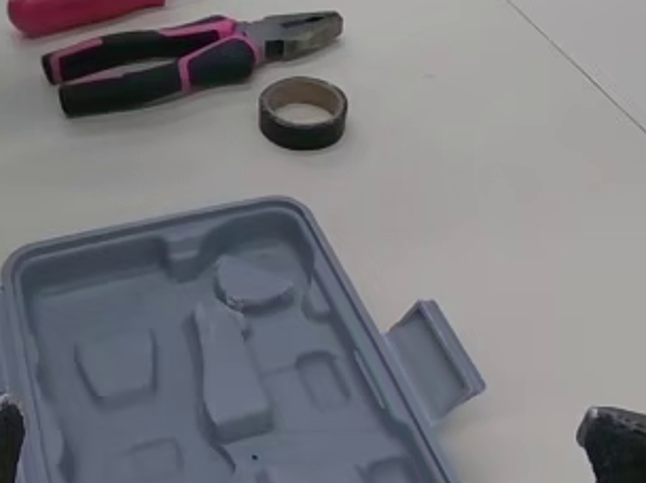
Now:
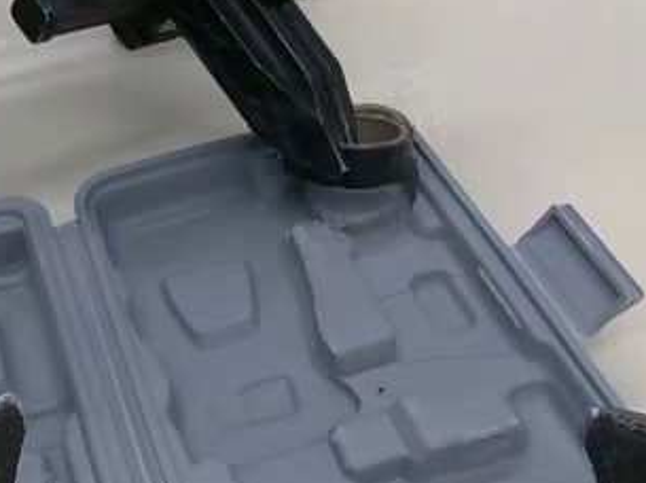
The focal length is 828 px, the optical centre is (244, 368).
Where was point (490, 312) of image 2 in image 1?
[362, 392]
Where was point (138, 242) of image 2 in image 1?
[59, 309]
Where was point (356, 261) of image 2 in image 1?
[248, 339]
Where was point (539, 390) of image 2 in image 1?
[396, 465]
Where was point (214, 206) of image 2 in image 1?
[132, 280]
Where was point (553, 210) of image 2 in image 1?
[419, 305]
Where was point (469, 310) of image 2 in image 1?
[345, 389]
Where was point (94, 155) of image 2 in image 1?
[31, 225]
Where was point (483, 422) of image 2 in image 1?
out of view
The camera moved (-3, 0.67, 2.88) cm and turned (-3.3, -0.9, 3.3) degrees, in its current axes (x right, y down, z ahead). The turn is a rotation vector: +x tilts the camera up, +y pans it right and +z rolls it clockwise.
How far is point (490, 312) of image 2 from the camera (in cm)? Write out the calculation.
Same point in image 1: (362, 392)
Lens distortion: small
With the camera's turn undone = (362, 392) rotated by (3.3, 0.9, -3.3) degrees = (375, 337)
Parallax in x = 375 - 490 = -115 px
Pixels from centre = 375 - 244 = 131 px
Depth = (focal length * move right - pixels from centre * move ahead) / parallax = (828 * (-3) - 131 * 2.88) / (-115) = (-2484 - 377.28) / (-115) = -2861.28 / (-115) = 24.9 cm
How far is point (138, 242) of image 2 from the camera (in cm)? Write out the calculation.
Same point in image 1: (59, 309)
Lens distortion: small
With the camera's turn undone = (59, 309) rotated by (3.3, 0.9, -3.3) degrees = (67, 272)
Parallax in x = 67 - 138 = -71 px
Pixels from centre = 67 - 244 = -177 px
Depth = (focal length * move right - pixels from centre * move ahead) / parallax = (828 * (-3) - (-177) * 2.88) / (-71) = (-2484 - (-509.76)) / (-71) = -1974.24 / (-71) = 27.8 cm
